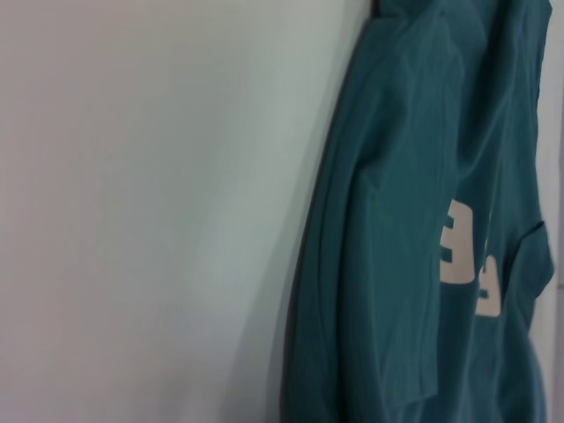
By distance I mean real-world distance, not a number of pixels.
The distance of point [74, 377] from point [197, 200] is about 2 inches.
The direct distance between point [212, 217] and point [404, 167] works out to 5 inches.
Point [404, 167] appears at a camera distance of 9 inches.
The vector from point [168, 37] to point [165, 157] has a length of 1 inch.
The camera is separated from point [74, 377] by 4 inches.
